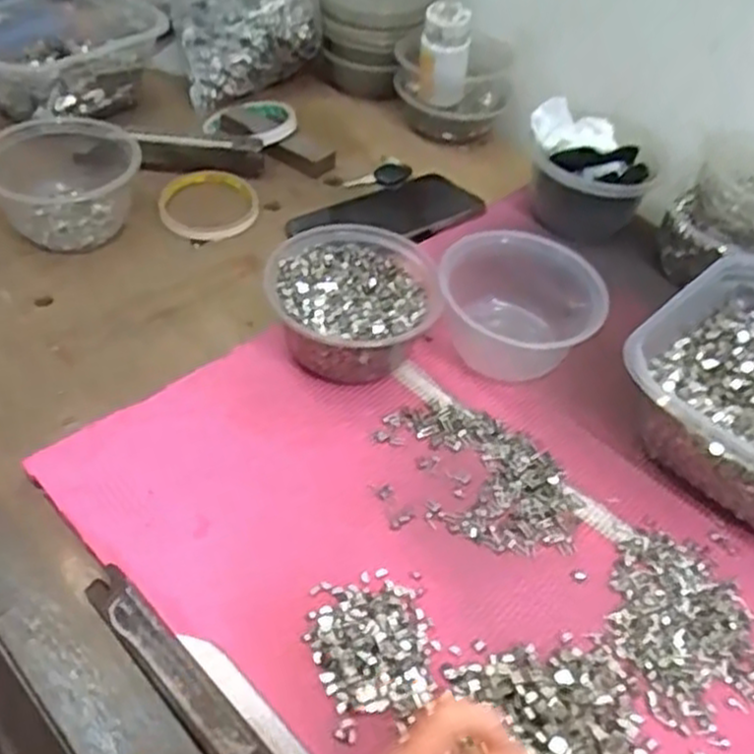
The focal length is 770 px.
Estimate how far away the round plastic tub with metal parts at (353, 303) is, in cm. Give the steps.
Edges: (267, 299), (442, 299)
Physical size ≈ 12.0 cm
Apparent size = 442 - 267 = 175 px
Distance = focal length * physical size / apparent size = 770 * 12.0 / 175 = 52.8 cm
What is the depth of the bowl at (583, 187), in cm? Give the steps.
Edges: (563, 97), (563, 238)
Physical size ≈ 11.9 cm
Apparent size = 238 - 97 = 141 px
Distance = focal length * physical size / apparent size = 770 * 11.9 / 141 = 65.0 cm
